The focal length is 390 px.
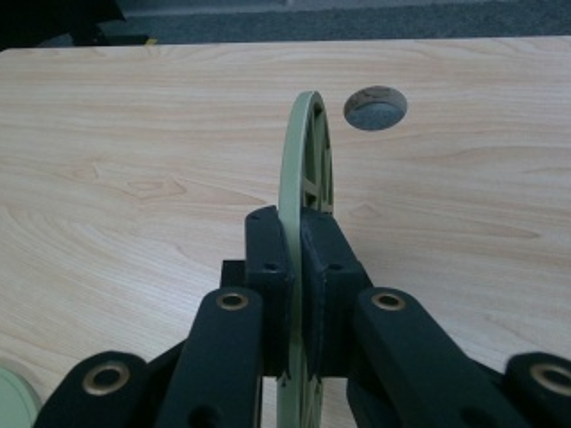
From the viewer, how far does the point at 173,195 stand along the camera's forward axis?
0.32 metres

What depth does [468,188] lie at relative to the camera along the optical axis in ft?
0.88

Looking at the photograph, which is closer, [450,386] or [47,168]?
[450,386]

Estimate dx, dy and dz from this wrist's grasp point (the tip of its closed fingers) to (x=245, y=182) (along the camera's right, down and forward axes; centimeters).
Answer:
(-3.2, -3.1, 19.7)

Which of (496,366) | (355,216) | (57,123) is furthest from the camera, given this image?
(57,123)

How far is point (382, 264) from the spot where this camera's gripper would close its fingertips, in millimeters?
156

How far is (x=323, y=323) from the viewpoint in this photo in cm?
7.9

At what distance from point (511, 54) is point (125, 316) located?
35.8 cm

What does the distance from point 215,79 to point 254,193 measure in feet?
0.50

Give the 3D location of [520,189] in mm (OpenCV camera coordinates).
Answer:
(150, -16, 261)

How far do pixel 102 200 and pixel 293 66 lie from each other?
0.21m

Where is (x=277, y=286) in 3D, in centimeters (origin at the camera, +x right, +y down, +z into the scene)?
(-0.2, 1.4, 7.7)

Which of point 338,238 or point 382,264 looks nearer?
point 338,238

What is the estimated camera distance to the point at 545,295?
8.87 inches

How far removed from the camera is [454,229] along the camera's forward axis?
256mm

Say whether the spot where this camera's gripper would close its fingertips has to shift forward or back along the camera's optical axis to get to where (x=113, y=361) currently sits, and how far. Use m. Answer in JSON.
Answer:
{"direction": "back", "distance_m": 0.056}

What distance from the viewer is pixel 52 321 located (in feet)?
0.92

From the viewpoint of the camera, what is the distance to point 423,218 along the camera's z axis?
0.866ft

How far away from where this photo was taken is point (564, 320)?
0.710 ft

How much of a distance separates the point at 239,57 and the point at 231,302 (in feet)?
1.20

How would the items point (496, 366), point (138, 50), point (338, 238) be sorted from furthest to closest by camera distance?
1. point (138, 50)
2. point (496, 366)
3. point (338, 238)

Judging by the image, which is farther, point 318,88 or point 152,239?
point 318,88

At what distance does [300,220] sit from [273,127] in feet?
0.79

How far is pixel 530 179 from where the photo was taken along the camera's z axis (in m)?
0.26

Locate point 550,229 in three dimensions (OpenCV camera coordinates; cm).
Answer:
(15.8, 0.9, 24.5)

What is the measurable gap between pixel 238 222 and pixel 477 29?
3.796 feet

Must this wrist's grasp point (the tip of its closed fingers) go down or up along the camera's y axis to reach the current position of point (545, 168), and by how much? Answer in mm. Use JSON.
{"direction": "up", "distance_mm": 36}
